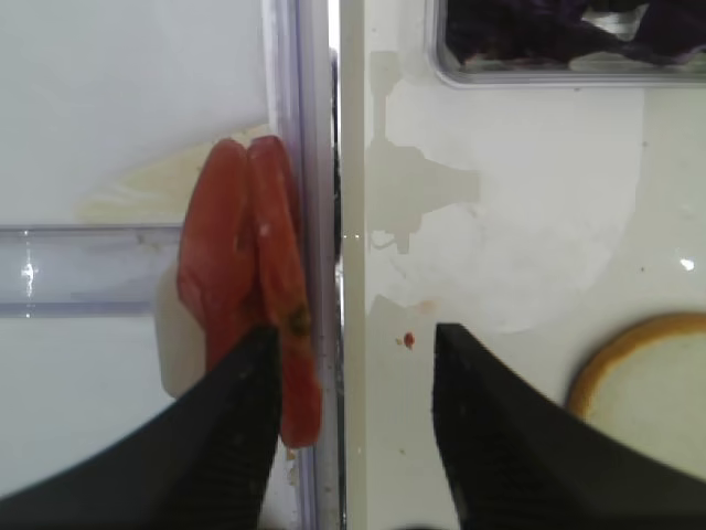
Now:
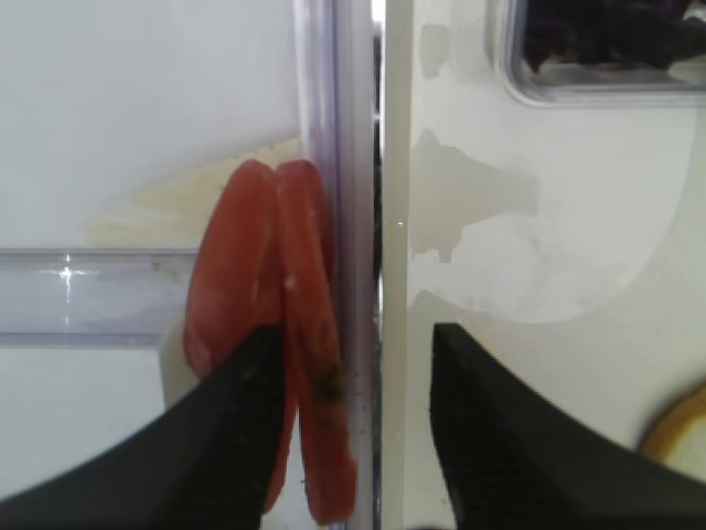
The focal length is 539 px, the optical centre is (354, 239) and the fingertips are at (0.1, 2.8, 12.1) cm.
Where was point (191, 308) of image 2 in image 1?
[182, 255]
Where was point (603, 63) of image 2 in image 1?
[518, 58]
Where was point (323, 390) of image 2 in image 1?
[292, 325]
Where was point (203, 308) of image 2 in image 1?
[193, 255]
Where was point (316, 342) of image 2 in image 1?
[285, 278]
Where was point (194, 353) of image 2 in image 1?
[186, 291]
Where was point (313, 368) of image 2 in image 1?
[283, 304]
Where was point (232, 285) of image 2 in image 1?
[216, 236]
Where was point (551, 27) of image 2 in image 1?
[474, 29]
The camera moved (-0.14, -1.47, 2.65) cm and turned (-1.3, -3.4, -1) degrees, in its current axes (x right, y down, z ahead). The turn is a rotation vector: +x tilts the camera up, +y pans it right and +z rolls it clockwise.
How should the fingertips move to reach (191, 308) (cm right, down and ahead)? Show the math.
Same point in image 1: (182, 255)
Lens distortion: small
Corrected for the turn = (182, 255) rotated by (1.3, 3.4, 1) degrees = (217, 240)
Parallax in y = 240 - 308 = -68 px
Pixels from centre = 240 - 239 = 1 px
Depth = (focal length * move down - pixels from centre * move ahead) / parallax = (539 * (-1.47) - 1 * 2.65) / (-68) = (-792.33 - 2.65) / (-68) = -794.98 / (-68) = 11.7 cm
Right of the camera = (x - centre x) * depth / focal length = (191 - 354) * 11.7 / 539 = -3.5 cm
Down from the camera = (y - centre y) * depth / focal length = (308 - 239) * 11.7 / 539 = 1.5 cm
From the fingertips = (right, down, depth) - fingertips = (-3.5, 1.5, 11.7) - (0.1, 2.8, 12.1) = (-3.6, -1.3, -0.4) cm
Is that point where the fingertips would close? maybe
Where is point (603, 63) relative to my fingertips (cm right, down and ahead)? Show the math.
Same point in image 1: (518, 58)
Lens distortion: small
Corrected for the turn = (518, 58) rotated by (1.3, 3.4, 1) degrees = (558, 44)
Parallax in x = 558 - 603 = -45 px
Pixels from centre = 558 - 354 = 204 px
Depth = (focal length * move right - pixels from centre * move ahead) / parallax = (539 * (-0.14) - 204 * 2.65) / (-45) = (-75.46 - 540.6) / (-45) = -616.06 / (-45) = 13.7 cm
Right of the camera = (x - centre x) * depth / focal length = (603 - 354) * 13.7 / 539 = 6.3 cm
Down from the camera = (y - centre y) * depth / focal length = (63 - 239) * 13.7 / 539 = -4.5 cm
From the fingertips = (right, down, depth) - fingertips = (6.3, -4.5, 13.7) - (0.1, 2.8, 12.1) = (6.2, -7.3, 1.6) cm
Is that point where the fingertips would close? no
